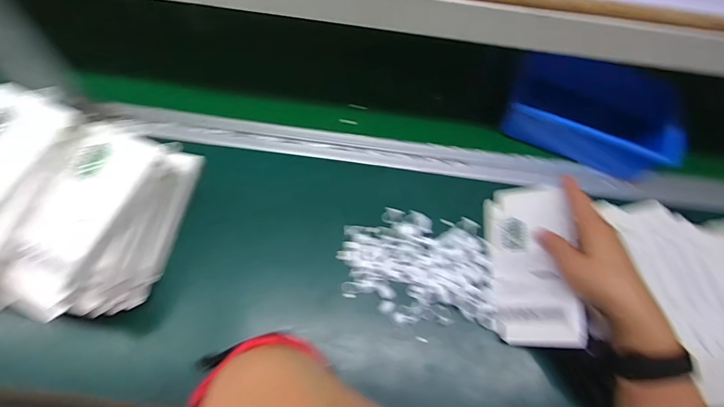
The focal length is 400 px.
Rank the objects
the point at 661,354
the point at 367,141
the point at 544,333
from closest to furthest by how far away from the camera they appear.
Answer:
the point at 661,354 < the point at 544,333 < the point at 367,141

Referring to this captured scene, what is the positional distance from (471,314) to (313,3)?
478 mm

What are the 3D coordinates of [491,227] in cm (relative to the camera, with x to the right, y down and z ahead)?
(15.4, 2.9, 47.7)

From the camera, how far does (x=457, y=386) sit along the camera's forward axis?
40.8 cm

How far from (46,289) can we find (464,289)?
1.262 feet

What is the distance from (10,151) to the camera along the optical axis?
339mm

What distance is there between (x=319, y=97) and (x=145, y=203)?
34.2cm

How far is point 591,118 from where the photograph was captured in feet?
1.916

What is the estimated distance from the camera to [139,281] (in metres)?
0.403

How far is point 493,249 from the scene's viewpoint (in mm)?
465

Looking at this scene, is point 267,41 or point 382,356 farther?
point 267,41

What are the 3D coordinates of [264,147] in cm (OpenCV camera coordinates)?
(-12.5, -7.1, 51.4)

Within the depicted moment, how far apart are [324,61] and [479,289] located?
41.1cm

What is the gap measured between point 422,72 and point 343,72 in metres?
0.131

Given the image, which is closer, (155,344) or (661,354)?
(661,354)

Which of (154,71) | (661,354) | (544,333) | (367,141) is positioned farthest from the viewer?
(154,71)

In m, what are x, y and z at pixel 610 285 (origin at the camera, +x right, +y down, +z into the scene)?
(0.224, 0.074, 0.362)

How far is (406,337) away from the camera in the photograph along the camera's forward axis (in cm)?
42.1

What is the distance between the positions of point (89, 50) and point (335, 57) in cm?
33.8

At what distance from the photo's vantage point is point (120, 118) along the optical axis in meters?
0.518

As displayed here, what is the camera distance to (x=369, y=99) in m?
0.625

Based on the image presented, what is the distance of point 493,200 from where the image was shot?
49.0cm

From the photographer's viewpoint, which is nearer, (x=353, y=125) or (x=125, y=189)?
(x=125, y=189)
